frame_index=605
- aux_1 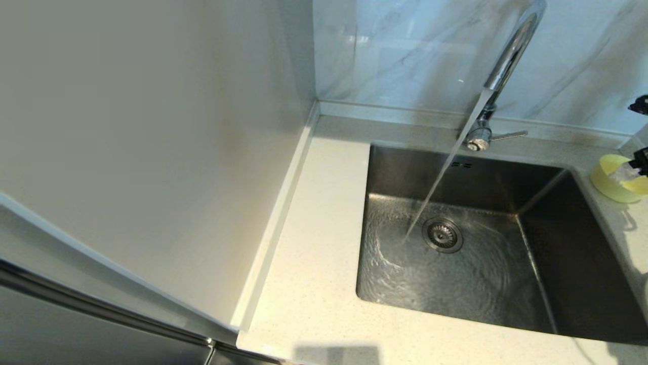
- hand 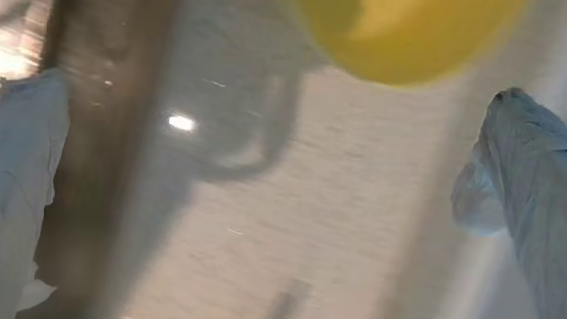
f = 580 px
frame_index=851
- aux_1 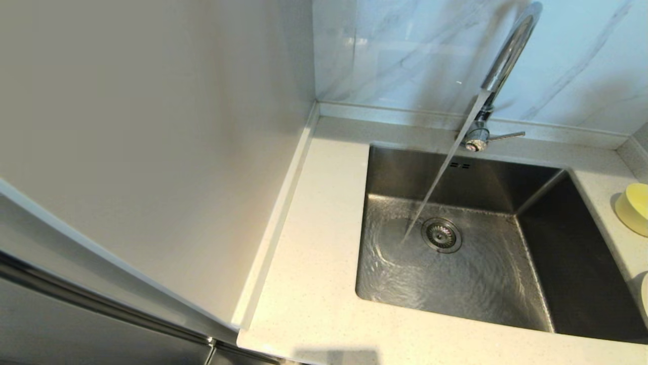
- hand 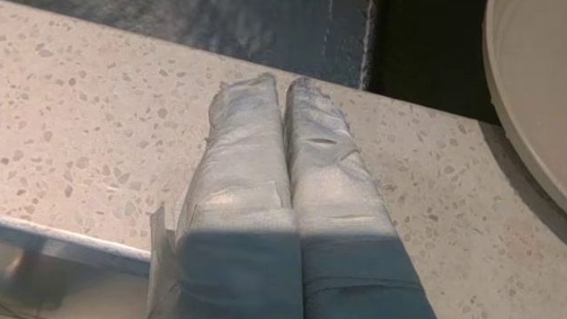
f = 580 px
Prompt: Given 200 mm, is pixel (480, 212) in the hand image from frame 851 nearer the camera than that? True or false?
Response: False

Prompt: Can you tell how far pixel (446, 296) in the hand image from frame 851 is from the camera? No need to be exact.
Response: 243 mm

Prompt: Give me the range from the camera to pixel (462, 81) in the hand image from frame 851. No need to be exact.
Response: 360 mm

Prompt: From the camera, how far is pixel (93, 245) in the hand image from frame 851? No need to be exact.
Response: 215 mm

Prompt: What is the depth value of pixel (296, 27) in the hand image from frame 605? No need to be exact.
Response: 249 mm

